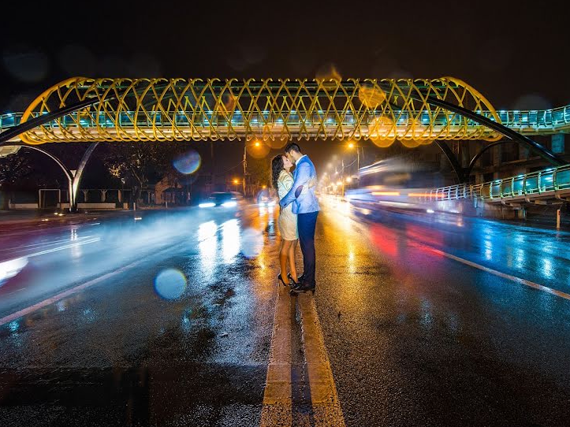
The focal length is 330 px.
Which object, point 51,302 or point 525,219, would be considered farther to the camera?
point 525,219

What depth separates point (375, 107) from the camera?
86.0 feet

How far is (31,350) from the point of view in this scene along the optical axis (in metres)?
3.10

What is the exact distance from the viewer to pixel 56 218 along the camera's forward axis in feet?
80.7

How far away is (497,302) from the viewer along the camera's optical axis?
4.09 meters

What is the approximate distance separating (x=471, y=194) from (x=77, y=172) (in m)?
33.7

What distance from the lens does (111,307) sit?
4.27 m

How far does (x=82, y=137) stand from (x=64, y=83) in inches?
160

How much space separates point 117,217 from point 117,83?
10202mm

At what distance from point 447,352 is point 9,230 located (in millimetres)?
19002

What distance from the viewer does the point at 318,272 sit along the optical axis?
5999 millimetres

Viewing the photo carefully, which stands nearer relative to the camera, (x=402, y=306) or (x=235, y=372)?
(x=235, y=372)

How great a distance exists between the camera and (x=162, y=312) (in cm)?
406

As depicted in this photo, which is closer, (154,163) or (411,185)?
(154,163)

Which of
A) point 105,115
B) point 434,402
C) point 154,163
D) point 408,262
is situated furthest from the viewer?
point 154,163

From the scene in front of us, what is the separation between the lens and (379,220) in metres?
19.0

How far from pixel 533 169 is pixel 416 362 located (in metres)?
41.6

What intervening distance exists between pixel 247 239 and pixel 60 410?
891 cm

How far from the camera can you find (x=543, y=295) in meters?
4.38

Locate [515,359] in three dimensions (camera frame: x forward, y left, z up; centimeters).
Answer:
(264, -186, -118)

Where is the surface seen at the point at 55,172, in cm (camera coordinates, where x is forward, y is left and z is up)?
(3947, 2614, 476)

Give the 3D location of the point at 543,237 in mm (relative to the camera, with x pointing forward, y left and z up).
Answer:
(10981, -8791, -815)

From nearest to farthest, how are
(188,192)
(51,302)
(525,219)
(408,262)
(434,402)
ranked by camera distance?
1. (434,402)
2. (51,302)
3. (408,262)
4. (525,219)
5. (188,192)
